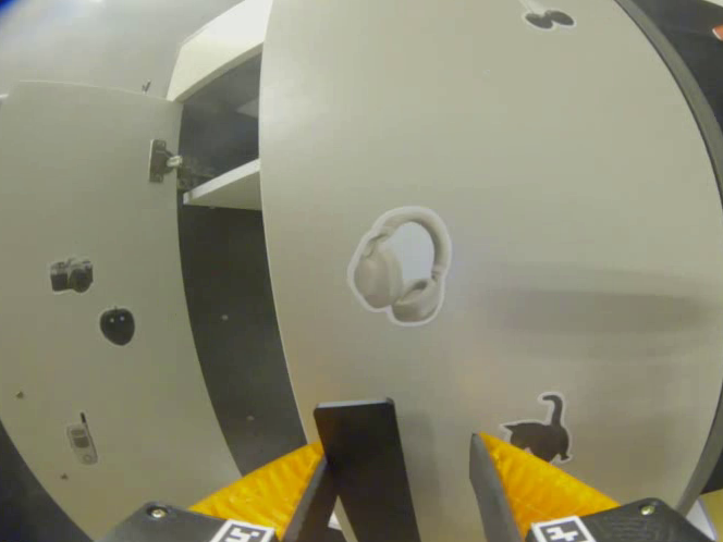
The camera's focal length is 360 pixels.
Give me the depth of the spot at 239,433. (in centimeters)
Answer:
The camera is 46.6 cm from the spot at 239,433.
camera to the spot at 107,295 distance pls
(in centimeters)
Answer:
Roughly 31.8 cm.
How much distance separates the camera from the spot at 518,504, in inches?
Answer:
The spot at 518,504 sits about 3.0 in away.
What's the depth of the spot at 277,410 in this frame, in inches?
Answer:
Depth: 21.9 in.
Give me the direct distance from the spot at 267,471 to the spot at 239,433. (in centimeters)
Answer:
~43.6 cm
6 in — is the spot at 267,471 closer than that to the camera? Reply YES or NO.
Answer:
YES
